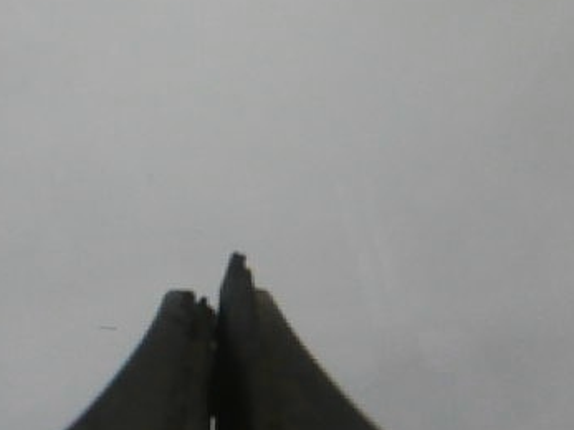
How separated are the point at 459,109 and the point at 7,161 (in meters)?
0.203

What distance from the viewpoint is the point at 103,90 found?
1.104 feet

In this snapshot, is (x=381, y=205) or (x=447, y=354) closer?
(x=381, y=205)

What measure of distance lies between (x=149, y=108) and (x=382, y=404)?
186 mm

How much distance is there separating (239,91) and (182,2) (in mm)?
45

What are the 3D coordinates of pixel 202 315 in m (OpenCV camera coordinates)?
(-0.012, 0.014, 0.113)

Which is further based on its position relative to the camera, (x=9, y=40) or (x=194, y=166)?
(x=194, y=166)

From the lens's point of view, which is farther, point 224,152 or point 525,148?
point 525,148

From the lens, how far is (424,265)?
0.395 meters

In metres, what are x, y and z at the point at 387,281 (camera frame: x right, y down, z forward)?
(0.048, 0.031, 0.393)

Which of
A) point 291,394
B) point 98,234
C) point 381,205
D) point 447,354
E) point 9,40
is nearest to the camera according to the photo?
point 291,394

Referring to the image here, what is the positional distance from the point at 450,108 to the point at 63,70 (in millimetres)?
175

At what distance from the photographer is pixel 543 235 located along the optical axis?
1.331 feet

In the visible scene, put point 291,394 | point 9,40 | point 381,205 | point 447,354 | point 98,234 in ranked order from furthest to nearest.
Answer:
point 447,354 → point 381,205 → point 98,234 → point 9,40 → point 291,394

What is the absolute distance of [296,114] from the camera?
0.361 meters

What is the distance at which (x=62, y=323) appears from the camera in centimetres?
35.9

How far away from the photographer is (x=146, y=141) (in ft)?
1.138

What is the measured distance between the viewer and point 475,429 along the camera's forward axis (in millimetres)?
427

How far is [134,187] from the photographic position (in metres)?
0.351

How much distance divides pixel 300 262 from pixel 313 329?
3.5cm

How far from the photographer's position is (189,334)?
107 mm

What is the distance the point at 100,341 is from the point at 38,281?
0.040 m

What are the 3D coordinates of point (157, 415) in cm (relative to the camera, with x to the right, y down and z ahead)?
(-1.3, 2.0, 8.3)
